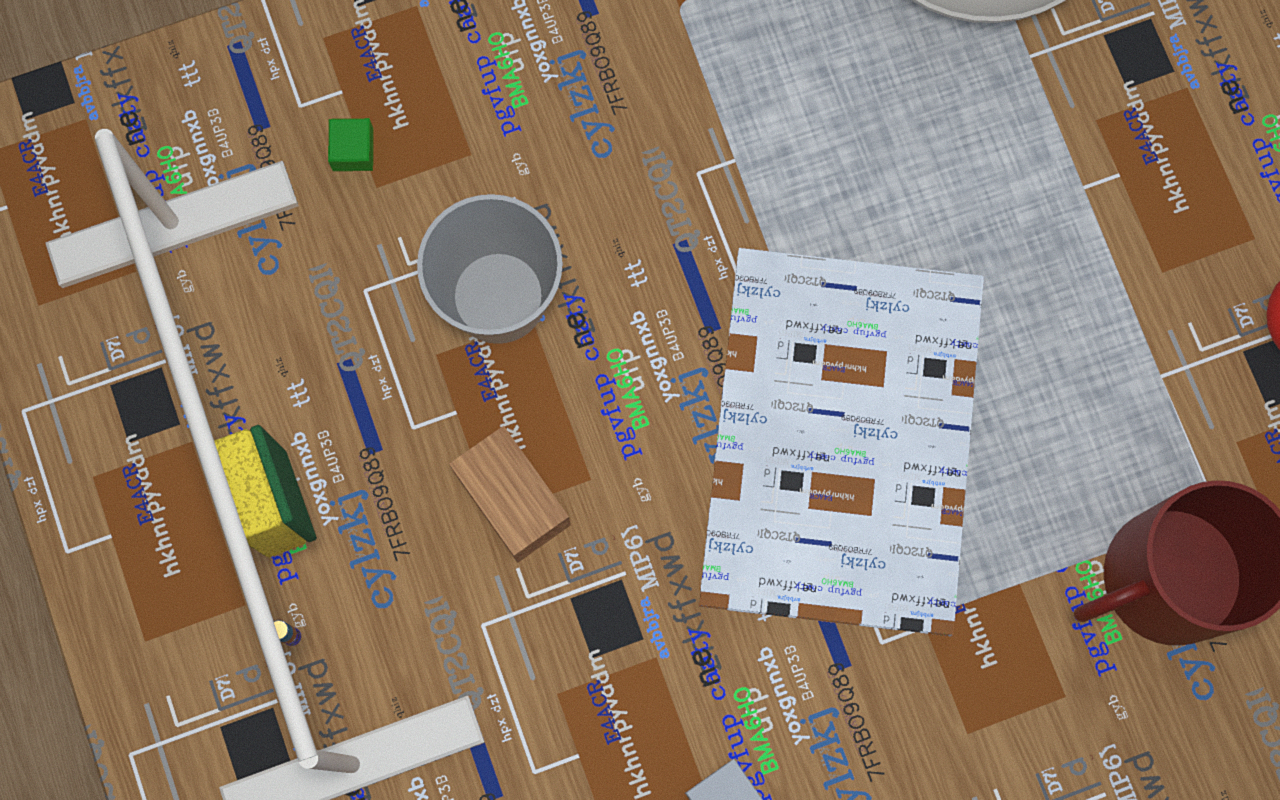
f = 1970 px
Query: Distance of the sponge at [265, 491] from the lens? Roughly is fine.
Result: It's 1.1 m away.
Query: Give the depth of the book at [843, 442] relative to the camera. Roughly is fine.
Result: It's about 1.2 m away.
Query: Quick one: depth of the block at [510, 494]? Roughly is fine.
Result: I'd estimate 1.2 m.
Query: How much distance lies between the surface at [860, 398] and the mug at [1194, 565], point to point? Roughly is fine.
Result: approx 0.2 m
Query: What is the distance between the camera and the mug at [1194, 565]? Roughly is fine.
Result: It's about 1.2 m away.
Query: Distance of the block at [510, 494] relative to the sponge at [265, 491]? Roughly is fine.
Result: I get 0.2 m.
